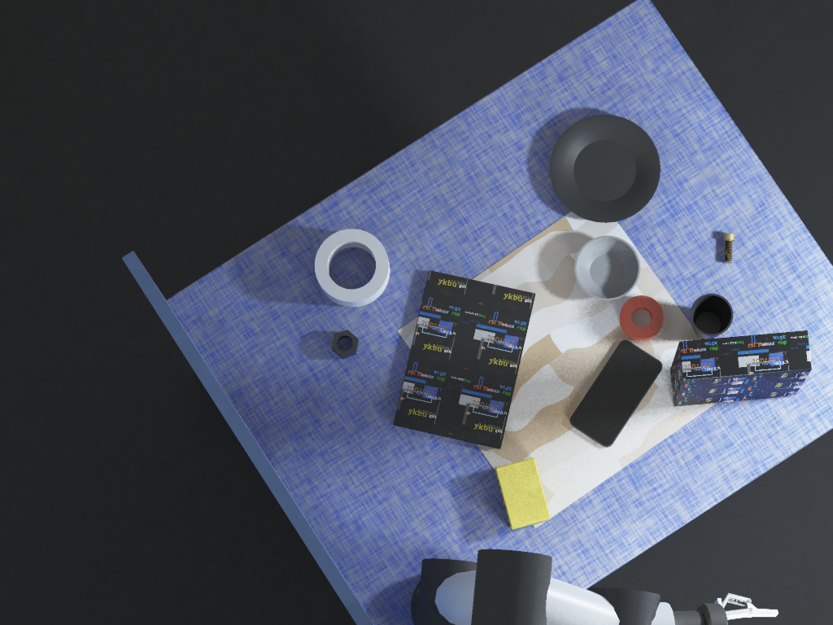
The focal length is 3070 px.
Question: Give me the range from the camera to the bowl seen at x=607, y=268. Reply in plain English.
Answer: Somewhere near 479 cm.

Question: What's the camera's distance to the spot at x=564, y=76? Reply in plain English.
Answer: Estimated at 485 cm.

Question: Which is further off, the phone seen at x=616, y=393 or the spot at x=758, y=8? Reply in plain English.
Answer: The spot at x=758, y=8, by depth.

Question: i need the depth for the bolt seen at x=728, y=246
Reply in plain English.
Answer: The depth is 478 cm.

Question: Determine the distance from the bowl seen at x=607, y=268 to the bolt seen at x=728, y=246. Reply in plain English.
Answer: About 19 cm.

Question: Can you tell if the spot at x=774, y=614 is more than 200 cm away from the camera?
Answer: Yes

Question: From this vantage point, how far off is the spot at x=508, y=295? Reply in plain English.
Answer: 479 cm.

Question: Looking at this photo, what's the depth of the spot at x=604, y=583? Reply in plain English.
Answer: The depth is 543 cm.

